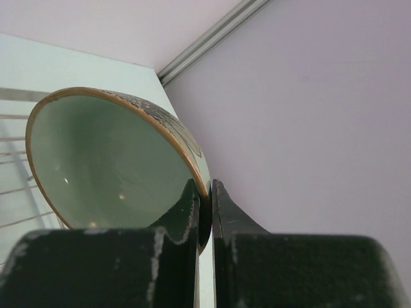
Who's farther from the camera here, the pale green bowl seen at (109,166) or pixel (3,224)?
Pixel (3,224) sits farther back.

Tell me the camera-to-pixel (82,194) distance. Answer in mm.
Its depth is about 181 millimetres.

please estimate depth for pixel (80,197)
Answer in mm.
Somewhere near 179 millimetres.

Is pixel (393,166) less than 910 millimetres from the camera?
yes

